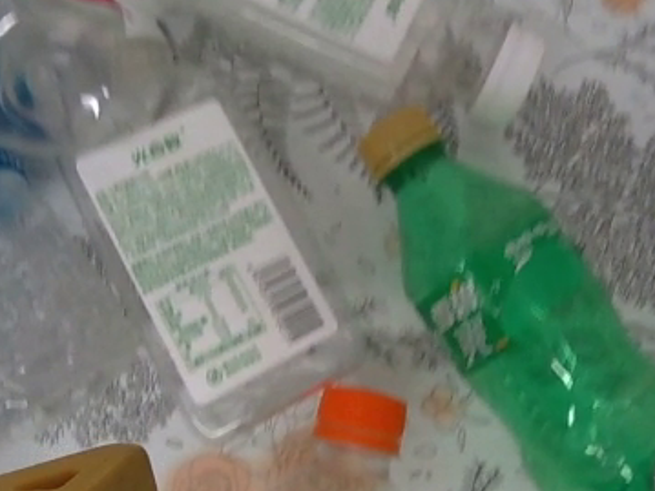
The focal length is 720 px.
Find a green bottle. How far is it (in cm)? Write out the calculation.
Position in the image: (509, 294)
Edges: (453, 357), (587, 264)
Size in the image = sqrt((587 - 453)^2 + (357 - 264)^2) = 163 px
True size ≈ 5.6 cm
Depth = focal length * true size / size in the image = 720 * 5.6 / 163 = 24.7 cm
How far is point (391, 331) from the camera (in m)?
0.285
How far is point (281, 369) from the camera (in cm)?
23.4
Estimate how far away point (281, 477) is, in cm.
26.7
